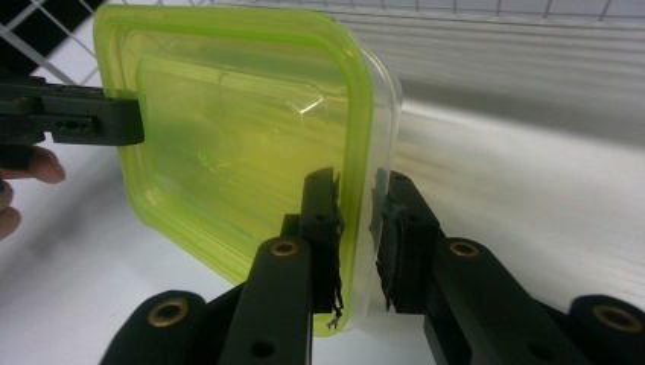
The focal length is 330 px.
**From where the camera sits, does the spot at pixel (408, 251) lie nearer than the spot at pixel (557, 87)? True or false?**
True

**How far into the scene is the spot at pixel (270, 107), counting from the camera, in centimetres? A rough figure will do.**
~13 cm

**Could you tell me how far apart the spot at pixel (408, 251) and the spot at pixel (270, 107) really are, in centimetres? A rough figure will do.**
~8 cm

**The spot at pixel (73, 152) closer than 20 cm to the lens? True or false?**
False

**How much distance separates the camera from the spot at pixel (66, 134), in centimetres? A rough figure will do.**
~17 cm

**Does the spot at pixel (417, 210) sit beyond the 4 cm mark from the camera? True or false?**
True

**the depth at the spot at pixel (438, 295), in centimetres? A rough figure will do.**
~7 cm

